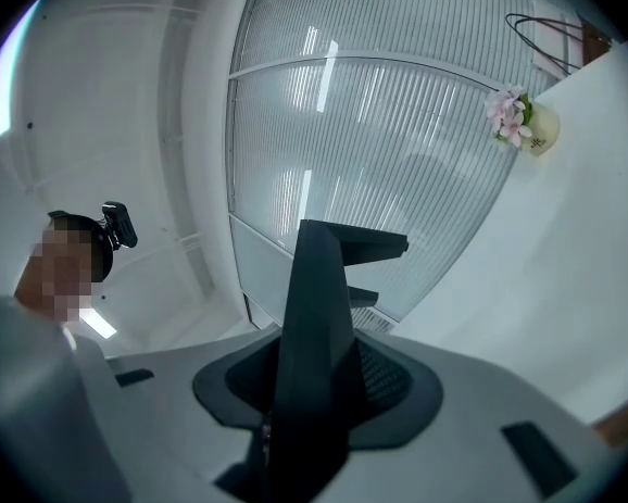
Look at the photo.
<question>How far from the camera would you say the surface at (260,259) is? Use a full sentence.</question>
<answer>The distance between the lens and the surface at (260,259) is 131.1 centimeters.</answer>
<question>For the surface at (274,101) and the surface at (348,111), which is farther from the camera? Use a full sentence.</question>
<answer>Of the two, the surface at (274,101) and the surface at (348,111), the farther is the surface at (274,101).</answer>
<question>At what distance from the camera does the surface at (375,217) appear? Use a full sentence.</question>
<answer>From the look of it, the surface at (375,217) is 65.2 centimeters from the camera.</answer>
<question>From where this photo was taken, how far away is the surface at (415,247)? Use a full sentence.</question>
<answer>The camera sees the surface at (415,247) at a depth of 59.9 centimeters.</answer>
